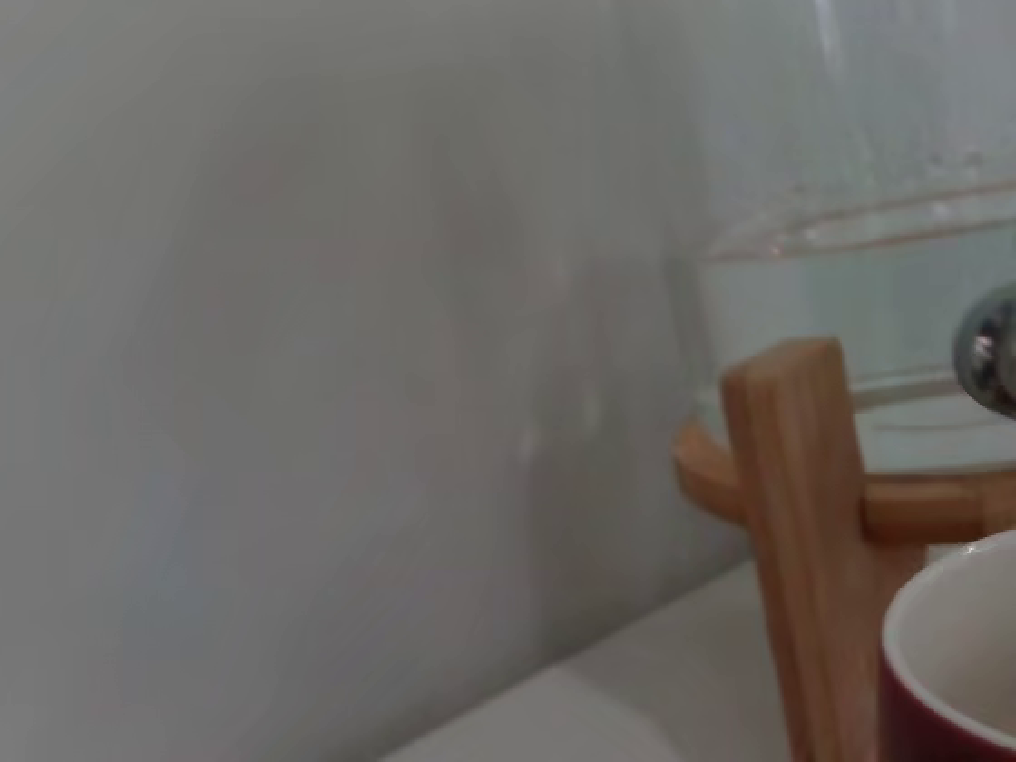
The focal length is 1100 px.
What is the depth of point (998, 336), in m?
0.251
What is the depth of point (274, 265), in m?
0.387
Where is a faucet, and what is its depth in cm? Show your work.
Pixel: (995, 352)
Endpoints: (984, 298), (984, 407)
Apparent size = 407 − 298 = 109 px
Real size ≈ 2.6 cm
Distance = focal length × real size / apparent size = 1100 × 2.6 / 109 = 26.2 cm
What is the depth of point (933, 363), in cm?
27.5
